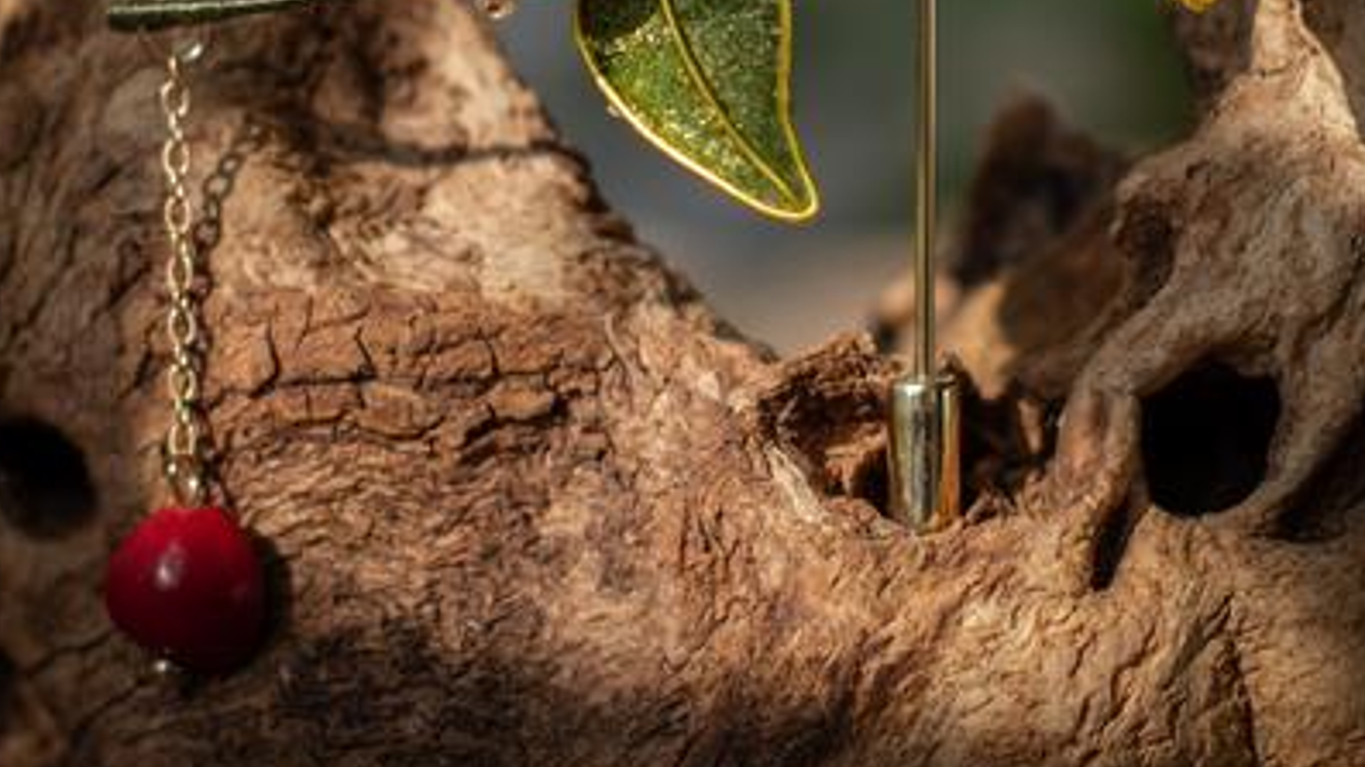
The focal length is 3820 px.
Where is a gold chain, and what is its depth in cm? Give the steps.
Position in the image: (183, 290)
Edge pixels: (177, 49), (187, 503)
Span in the image = sqrt((187 - 177)^2 + (503 - 49)^2) = 454 px
Physical span: about 2.7 cm
Distance = focal length * physical span / span in the image = 3820 * 2.7 / 454 = 22.7 cm
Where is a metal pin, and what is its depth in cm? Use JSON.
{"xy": [926, 376], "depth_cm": 21.7}
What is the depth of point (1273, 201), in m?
0.216
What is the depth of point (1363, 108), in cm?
21.7
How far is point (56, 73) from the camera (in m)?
0.238
